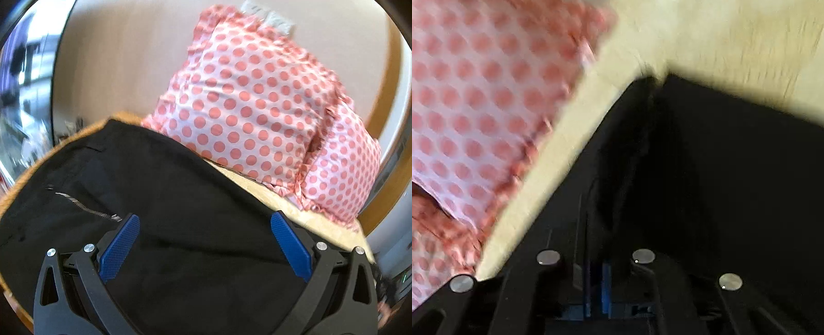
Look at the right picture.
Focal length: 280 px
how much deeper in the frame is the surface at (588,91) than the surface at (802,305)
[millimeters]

231 millimetres

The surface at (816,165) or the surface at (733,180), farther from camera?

the surface at (733,180)

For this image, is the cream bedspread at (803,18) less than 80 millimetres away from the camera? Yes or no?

no

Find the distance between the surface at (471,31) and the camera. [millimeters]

312 millimetres

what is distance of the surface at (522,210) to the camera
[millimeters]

333 millimetres

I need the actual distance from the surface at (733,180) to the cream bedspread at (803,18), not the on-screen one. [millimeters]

97 millimetres

